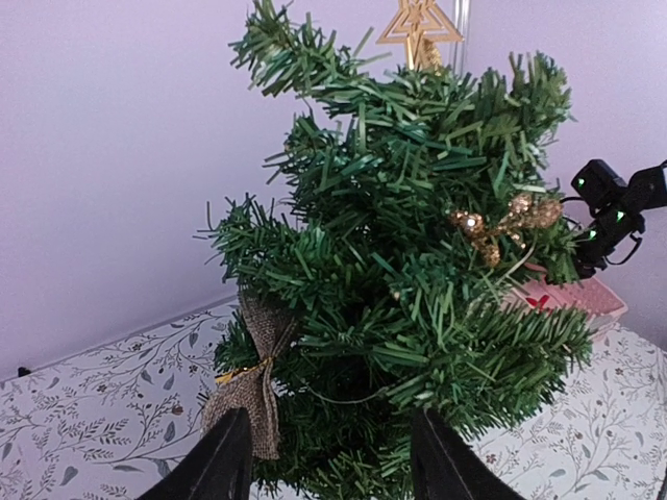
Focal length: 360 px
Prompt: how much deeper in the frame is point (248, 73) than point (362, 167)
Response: 13.7 inches

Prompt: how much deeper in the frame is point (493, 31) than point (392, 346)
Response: 20.9 inches

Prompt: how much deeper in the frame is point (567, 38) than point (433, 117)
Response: 14.9 inches

